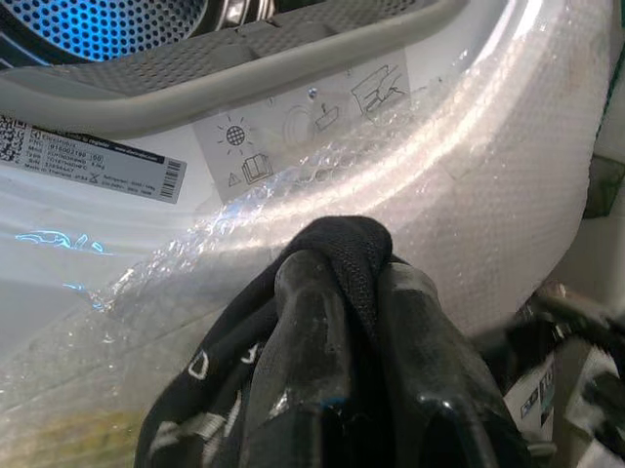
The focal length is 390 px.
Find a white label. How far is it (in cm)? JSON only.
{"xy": [79, 158], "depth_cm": 16.4}
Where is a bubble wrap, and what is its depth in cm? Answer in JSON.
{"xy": [472, 170], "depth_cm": 24.9}
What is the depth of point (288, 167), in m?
0.214
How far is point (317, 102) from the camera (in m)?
0.217
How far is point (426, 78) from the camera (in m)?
0.247
